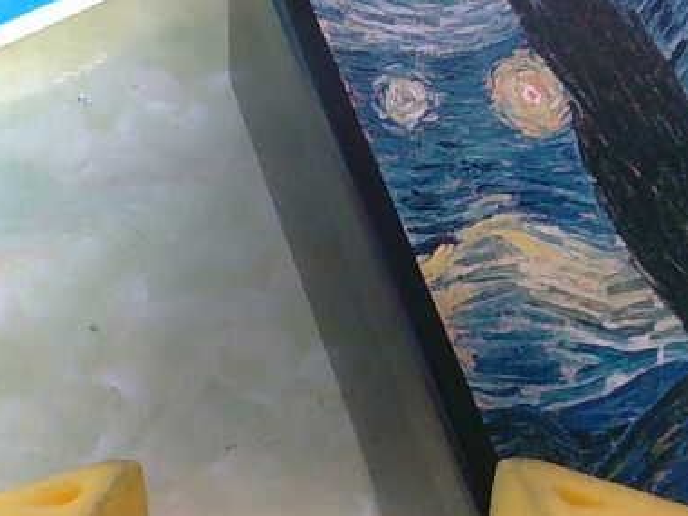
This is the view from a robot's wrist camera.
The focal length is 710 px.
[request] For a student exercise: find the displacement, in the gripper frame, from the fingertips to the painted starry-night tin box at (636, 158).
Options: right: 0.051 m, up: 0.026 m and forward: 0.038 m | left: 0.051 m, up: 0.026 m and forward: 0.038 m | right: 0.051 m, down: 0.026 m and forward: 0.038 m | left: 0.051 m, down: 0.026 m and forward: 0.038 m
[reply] right: 0.051 m, up: 0.026 m and forward: 0.038 m
